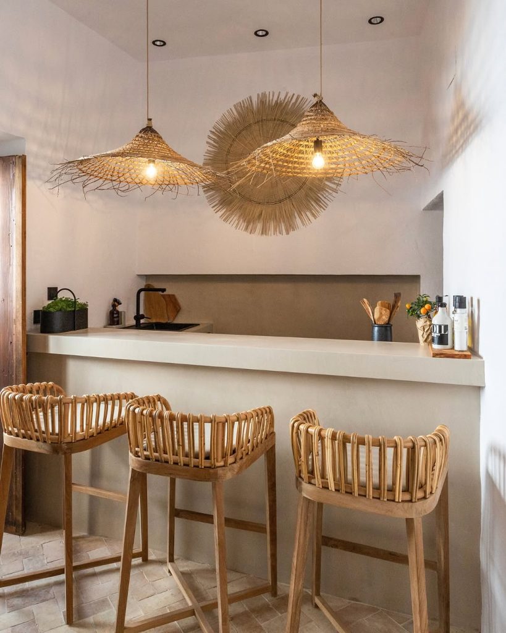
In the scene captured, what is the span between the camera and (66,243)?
2.85 metres

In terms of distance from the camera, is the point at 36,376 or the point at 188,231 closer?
the point at 36,376

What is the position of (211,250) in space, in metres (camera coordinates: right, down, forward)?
(-0.30, -0.47, 3.53)

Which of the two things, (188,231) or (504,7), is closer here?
(504,7)

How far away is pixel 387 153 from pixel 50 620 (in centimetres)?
225

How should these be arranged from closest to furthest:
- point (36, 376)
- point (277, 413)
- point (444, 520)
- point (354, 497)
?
point (354, 497), point (444, 520), point (277, 413), point (36, 376)

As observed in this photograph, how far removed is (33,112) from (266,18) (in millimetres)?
1443

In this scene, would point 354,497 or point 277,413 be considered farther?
point 277,413

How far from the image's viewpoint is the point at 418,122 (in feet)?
10.2

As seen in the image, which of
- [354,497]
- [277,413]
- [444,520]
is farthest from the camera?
[277,413]

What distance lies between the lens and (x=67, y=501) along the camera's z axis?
1.82 m

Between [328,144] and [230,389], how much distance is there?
114 centimetres

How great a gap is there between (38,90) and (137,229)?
1.21 metres

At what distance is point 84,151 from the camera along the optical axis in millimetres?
2943

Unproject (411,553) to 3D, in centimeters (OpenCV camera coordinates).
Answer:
(42, 63, 131)

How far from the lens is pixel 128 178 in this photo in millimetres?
2611

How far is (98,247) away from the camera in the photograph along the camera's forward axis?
10.4ft

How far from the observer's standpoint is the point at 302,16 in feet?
9.45

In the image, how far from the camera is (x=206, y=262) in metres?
3.55

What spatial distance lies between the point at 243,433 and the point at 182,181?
149 centimetres

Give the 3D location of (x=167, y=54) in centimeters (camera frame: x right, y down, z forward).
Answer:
(-60, -182, 344)

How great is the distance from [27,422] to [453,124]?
2.11 meters

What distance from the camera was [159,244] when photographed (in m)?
3.61
